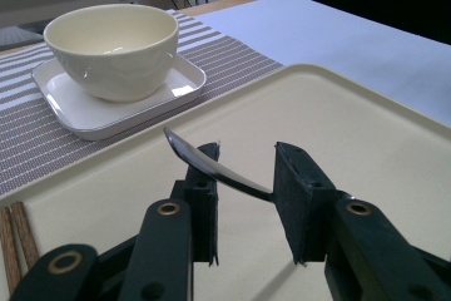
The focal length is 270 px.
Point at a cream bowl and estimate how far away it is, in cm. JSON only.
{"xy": [112, 42], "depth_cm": 30.1}
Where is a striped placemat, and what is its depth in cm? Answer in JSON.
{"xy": [14, 146], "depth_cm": 23.4}
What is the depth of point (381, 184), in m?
0.215
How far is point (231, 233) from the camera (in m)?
0.181
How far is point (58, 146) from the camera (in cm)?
23.5
